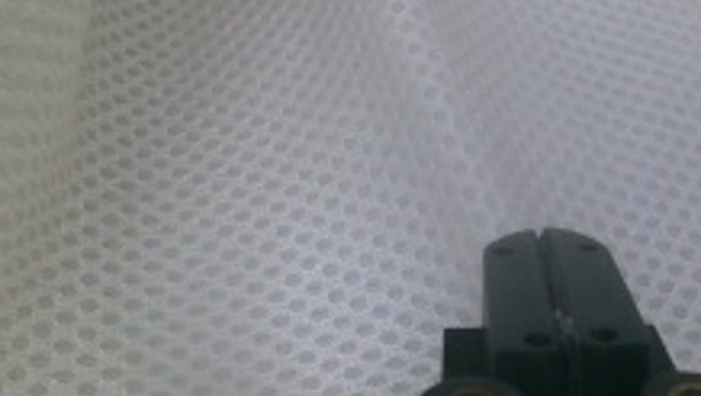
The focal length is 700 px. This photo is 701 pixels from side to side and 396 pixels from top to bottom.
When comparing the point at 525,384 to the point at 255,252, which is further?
the point at 255,252

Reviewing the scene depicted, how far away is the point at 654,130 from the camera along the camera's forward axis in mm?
147

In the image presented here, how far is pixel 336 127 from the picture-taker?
0.150 meters

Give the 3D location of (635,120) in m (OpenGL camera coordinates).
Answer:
(0.064, 0.018, -0.150)

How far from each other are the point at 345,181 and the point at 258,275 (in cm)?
2.7

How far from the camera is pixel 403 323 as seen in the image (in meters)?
0.112

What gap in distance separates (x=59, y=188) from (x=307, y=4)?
76 mm

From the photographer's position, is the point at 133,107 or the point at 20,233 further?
the point at 133,107

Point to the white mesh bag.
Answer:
(200,185)

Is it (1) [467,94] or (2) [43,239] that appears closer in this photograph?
(2) [43,239]

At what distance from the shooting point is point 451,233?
4.93 inches

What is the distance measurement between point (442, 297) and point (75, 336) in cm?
5.6

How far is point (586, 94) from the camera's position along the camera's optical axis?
15.7cm

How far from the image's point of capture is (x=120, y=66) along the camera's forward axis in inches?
6.24

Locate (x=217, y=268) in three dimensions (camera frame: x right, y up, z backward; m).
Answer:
(-0.022, -0.012, -0.125)

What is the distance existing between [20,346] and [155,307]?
0.063 feet

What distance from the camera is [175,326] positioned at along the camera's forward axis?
0.116m

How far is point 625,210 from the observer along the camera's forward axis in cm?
13.1
